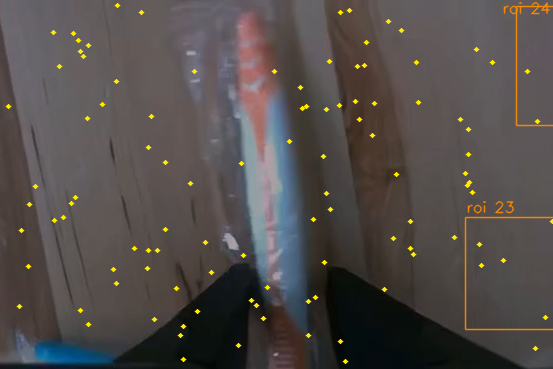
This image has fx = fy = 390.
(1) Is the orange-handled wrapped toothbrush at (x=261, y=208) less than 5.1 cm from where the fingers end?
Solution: Yes
